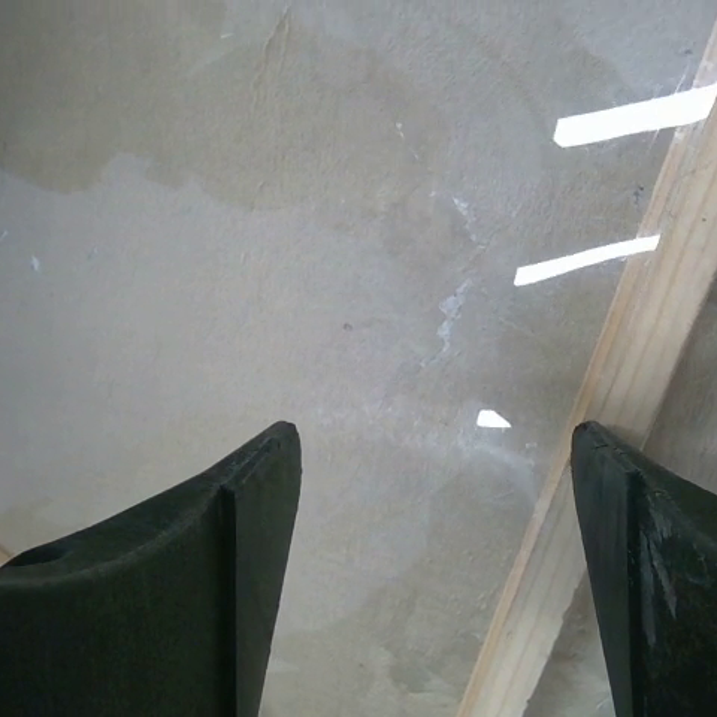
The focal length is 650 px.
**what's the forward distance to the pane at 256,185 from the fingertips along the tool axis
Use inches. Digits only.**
3.5

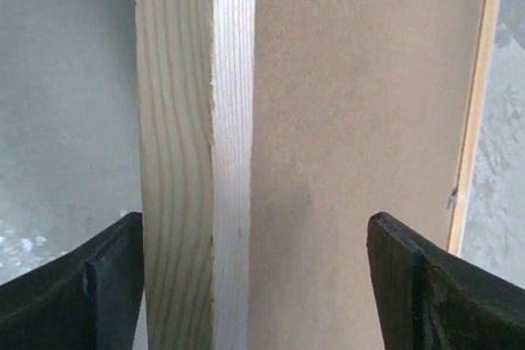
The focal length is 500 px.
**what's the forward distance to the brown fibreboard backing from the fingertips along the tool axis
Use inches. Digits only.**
2.7

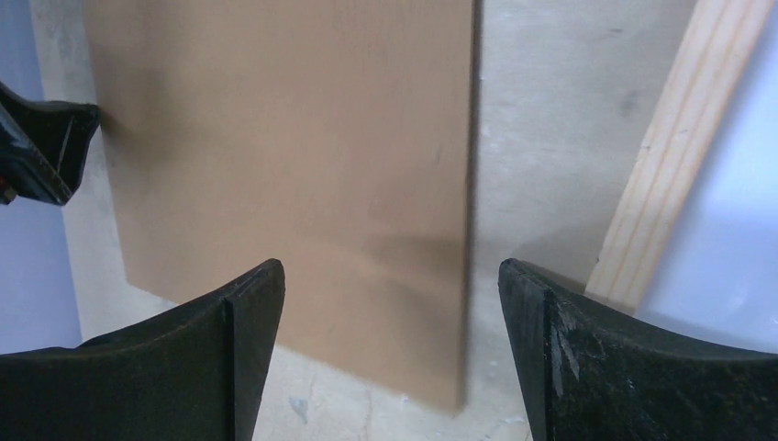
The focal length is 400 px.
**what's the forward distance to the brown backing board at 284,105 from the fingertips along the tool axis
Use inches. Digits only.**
3.3

